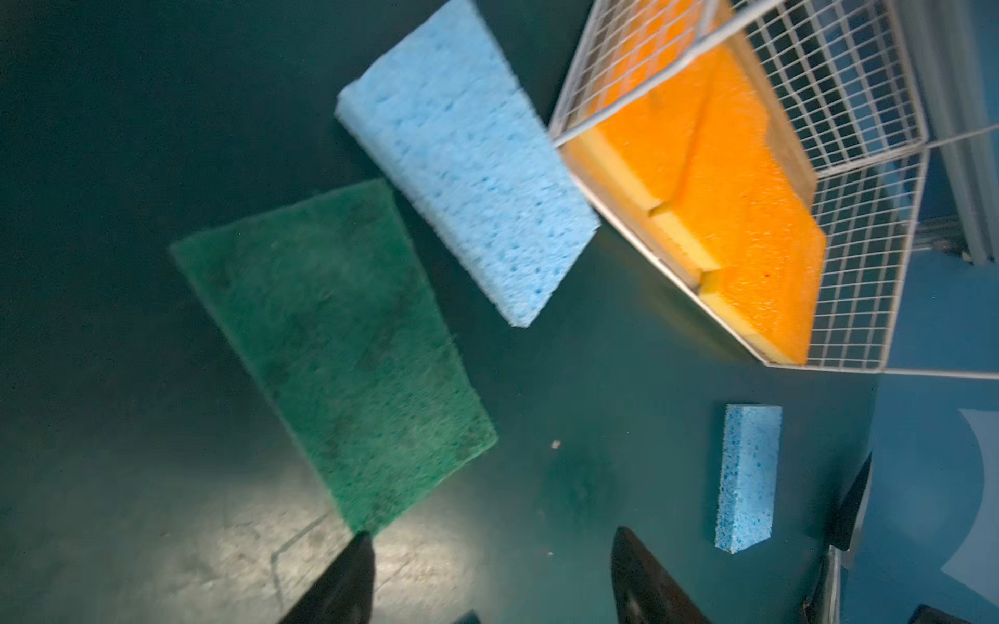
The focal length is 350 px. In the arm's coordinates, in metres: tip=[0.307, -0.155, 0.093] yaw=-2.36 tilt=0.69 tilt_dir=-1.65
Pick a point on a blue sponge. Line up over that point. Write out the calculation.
Blue sponge: pixel (438, 111)
Where the gripper would land: (406, 445)
Error right in the picture: about 0.011 m
Error up in the picture: about 0.134 m
Picture right, in the arm's axes = (cos(yaw), sin(yaw)) = (cos(-2.36), sin(-2.36)) = (-0.710, -0.704)
Picture up, in the arm's axes = (-sin(yaw), cos(yaw)) = (0.704, -0.710)
Move = error right * picture right + error up * picture up = 0.011 * (-0.710, -0.704) + 0.134 * (0.704, -0.710) = (0.087, -0.103) m
New position = tip + move = (0.307, -0.155) + (0.087, -0.103) = (0.394, -0.258) m
Distance to move = sqrt(0.087^2 + (-0.103)^2) = 0.135 m
Lined up already (within 0.02 m)? 0.135 >= 0.02, so no
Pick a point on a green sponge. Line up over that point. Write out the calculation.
Green sponge: pixel (310, 282)
Where the gripper would land: (406, 445)
Error right in the picture: about -0.038 m
Error up in the picture: about 0.067 m
Picture right, in the arm's axes = (cos(yaw), sin(yaw)) = (cos(-2.36), sin(-2.36)) = (-0.710, -0.704)
Picture up, in the arm's axes = (-sin(yaw), cos(yaw)) = (0.704, -0.710)
Move = error right * picture right + error up * picture up = -0.038 * (-0.710, -0.704) + 0.067 * (0.704, -0.710) = (0.074, -0.021) m
New position = tip + move = (0.307, -0.155) + (0.074, -0.021) = (0.381, -0.176) m
Distance to move = sqrt(0.074^2 + (-0.021)^2) = 0.077 m
Lined up already (within 0.02 m)? 0.077 >= 0.02, so no
